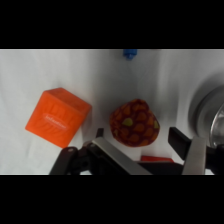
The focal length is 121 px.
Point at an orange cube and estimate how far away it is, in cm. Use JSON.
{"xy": [57, 116], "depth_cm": 14.3}
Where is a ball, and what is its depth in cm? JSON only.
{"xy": [134, 123], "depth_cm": 15.1}
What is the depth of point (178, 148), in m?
0.127
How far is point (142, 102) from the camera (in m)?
0.157
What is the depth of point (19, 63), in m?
0.175
